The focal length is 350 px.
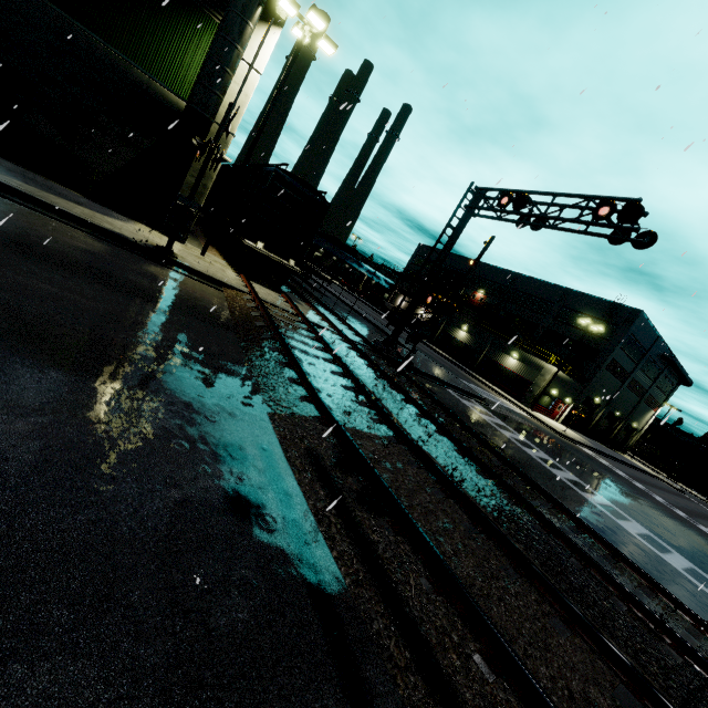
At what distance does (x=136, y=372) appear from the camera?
200 inches

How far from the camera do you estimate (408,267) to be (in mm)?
70625

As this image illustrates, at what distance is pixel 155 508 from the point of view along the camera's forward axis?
10.6 ft

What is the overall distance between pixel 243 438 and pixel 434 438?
5.80 m

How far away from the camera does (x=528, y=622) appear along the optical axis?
4363mm

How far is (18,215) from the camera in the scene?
8438 mm

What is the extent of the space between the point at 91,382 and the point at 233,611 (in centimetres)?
324

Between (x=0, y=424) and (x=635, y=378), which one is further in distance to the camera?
(x=635, y=378)

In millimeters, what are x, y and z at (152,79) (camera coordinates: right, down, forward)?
(-7285, -9919, 12773)

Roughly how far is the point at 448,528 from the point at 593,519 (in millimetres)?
8649

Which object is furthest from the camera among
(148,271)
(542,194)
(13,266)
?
(542,194)

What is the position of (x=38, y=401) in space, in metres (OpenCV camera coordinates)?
(-3.26, 0.48, 3.65)

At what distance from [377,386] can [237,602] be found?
871cm

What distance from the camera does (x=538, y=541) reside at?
682 centimetres

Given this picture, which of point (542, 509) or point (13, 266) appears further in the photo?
point (542, 509)

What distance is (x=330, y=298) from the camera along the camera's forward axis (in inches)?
1420

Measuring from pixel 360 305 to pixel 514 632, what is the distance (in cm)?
4432

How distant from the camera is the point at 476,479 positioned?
26.7ft

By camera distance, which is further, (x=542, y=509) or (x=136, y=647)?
(x=542, y=509)

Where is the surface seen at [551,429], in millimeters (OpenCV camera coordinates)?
(17048, 6542, 30562)

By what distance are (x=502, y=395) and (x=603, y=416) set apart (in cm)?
2111

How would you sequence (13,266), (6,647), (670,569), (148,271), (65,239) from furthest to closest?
1. (670,569)
2. (148,271)
3. (65,239)
4. (13,266)
5. (6,647)

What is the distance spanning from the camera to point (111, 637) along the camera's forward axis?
2236 mm
